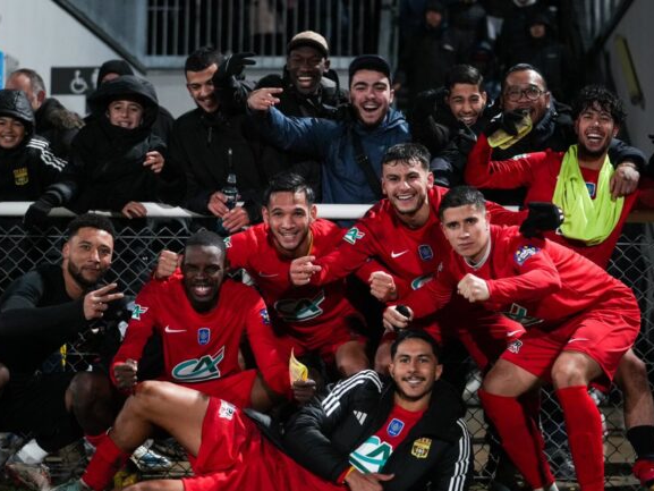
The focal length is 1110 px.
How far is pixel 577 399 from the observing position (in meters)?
5.27

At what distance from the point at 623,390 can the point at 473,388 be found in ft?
6.05

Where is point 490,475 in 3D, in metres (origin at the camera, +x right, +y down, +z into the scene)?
(0.91, 1.28, 6.17)

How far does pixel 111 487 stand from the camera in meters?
5.95

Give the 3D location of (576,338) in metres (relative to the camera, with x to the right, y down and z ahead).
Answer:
(1.23, 0.46, 5.44)

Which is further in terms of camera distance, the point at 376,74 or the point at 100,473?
the point at 376,74

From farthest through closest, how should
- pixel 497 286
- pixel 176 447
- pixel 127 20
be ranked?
pixel 127 20 > pixel 176 447 > pixel 497 286

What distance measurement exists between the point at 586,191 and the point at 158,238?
2.40 m

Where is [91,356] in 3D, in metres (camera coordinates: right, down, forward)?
(-1.39, 0.65, 6.56)

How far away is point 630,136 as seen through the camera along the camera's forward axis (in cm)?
1103

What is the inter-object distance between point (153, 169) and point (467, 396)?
8.49 feet

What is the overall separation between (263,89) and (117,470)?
233 centimetres

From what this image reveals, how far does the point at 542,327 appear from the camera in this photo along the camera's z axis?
5618 millimetres

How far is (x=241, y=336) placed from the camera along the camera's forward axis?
5843 millimetres

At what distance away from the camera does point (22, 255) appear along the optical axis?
6.49 m

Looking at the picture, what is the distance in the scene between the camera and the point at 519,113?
5.91m

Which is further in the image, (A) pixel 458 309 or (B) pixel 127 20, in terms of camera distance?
(B) pixel 127 20

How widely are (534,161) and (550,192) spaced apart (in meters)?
0.22

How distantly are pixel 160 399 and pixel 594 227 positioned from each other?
2473 mm

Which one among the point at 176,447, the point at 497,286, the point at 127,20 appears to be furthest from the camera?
the point at 127,20

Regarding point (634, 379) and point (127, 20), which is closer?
point (634, 379)

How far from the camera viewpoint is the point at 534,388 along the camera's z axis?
5549 mm

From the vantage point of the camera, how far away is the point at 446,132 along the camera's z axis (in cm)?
661
